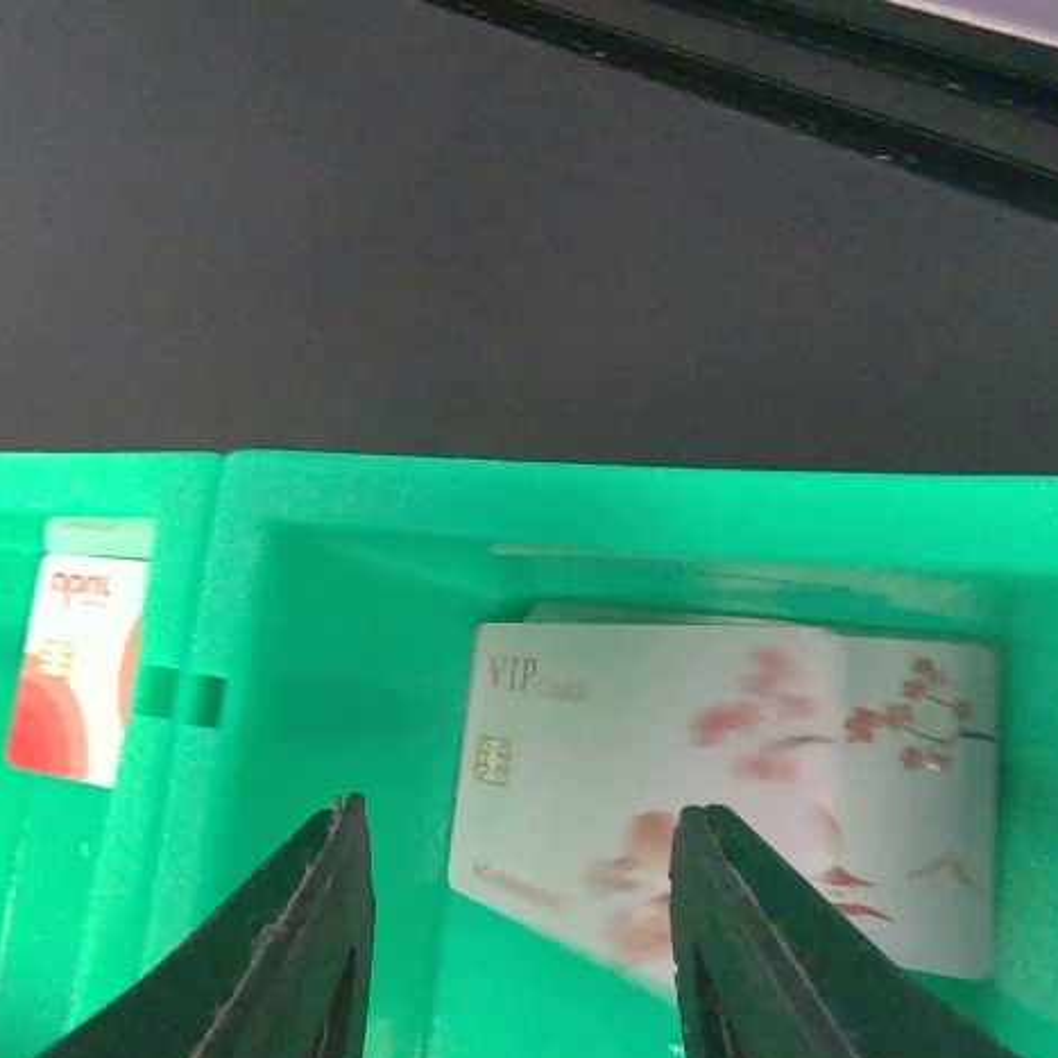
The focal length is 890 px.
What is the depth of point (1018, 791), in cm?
13.9
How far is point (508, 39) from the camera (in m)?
0.221
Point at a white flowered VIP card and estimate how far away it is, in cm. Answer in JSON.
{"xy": [732, 773], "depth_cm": 16.1}
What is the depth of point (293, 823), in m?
0.131
